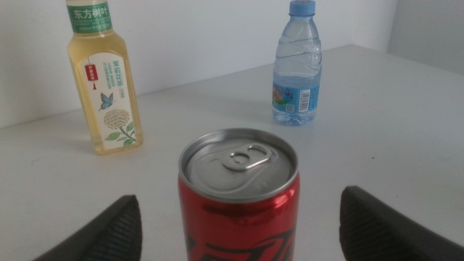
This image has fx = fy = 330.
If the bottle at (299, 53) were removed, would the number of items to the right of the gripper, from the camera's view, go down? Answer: Yes
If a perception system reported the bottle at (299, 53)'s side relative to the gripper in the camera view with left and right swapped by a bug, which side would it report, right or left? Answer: Left
